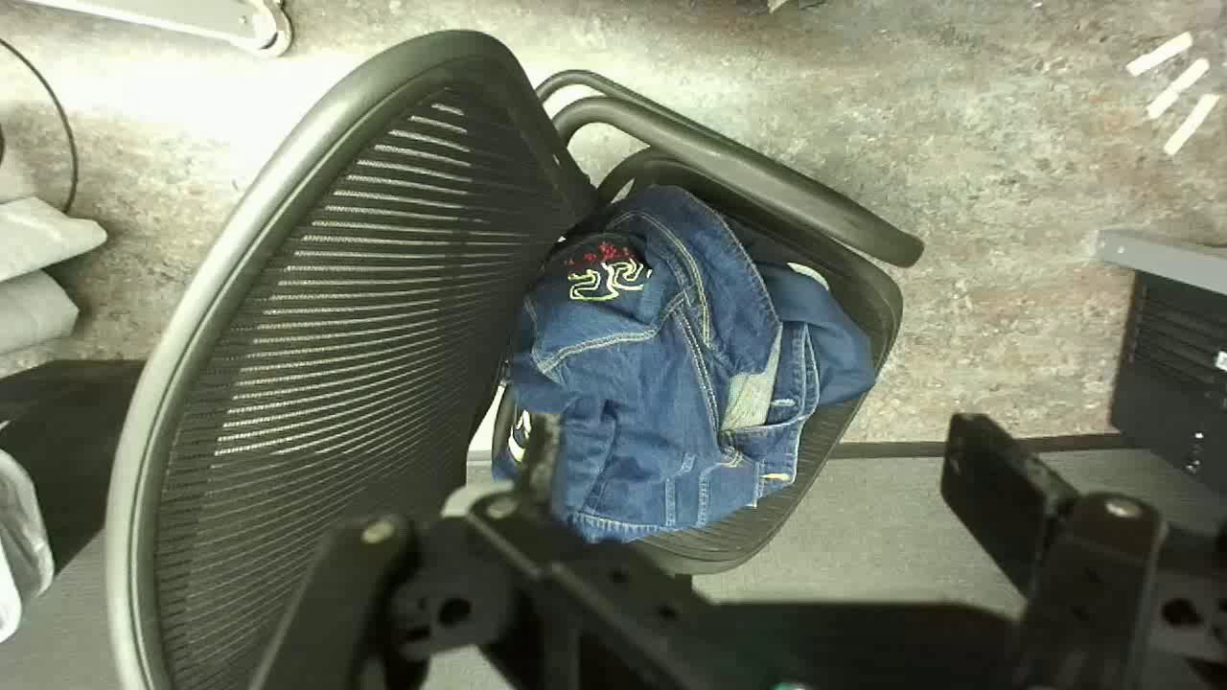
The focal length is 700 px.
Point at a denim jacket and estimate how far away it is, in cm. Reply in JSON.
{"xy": [649, 333], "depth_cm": 67.4}
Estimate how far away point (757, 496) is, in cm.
89.1
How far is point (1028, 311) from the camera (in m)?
1.284
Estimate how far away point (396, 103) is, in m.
0.365
